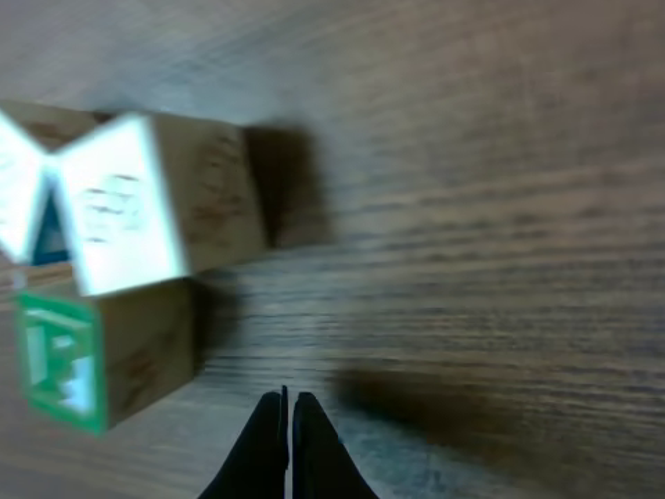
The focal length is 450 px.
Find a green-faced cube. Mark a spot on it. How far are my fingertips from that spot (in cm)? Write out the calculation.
Where the fingertips would meet: at (288, 413), depth ≈ 9.5 cm
Green-faced cube: at (107, 354), depth ≈ 9.7 cm
Ahead = object depth - fingertip depth = 9.7 - 9.5 = 0.2 cm
Right of the fingertips ≈ -3.9 cm
Down from the fingertips ≈ -1.2 cm
Straight-line distance = √(ahead² + right² + down²) = √(0.2² + (-3.9)² + (-1.2)²) = 4.1 cm
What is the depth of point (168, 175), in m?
0.080
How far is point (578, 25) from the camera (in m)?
0.070
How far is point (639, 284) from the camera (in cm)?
7.1
